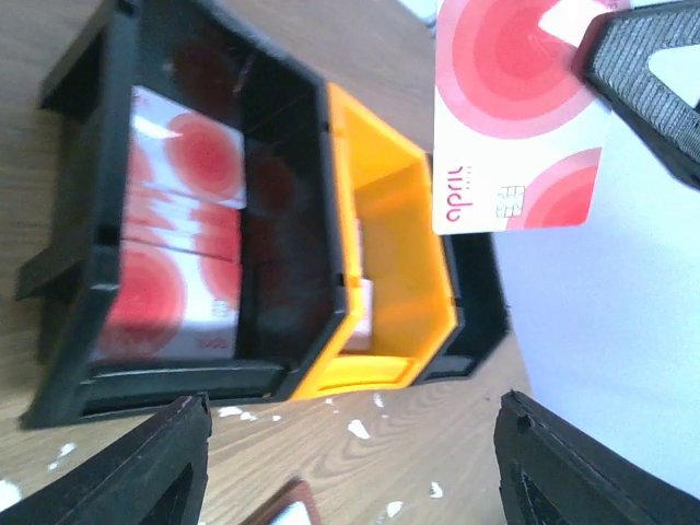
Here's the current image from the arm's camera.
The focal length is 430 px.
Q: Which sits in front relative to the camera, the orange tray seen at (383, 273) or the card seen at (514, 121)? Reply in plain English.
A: The closer one is the card.
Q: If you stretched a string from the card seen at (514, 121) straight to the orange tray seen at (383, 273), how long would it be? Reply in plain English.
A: I get 8.3 inches.
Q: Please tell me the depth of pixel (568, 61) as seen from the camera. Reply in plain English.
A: Close to 4.9 inches.
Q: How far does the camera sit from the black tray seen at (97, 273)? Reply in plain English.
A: 4.9 inches from the camera.
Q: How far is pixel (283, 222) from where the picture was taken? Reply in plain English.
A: Roughly 9.6 inches.
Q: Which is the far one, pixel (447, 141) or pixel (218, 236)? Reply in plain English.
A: That would be pixel (218, 236).
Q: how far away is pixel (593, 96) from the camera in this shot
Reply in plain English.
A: Looks like 5.1 inches.
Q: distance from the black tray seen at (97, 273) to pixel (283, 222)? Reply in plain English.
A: It's about 5.0 inches.
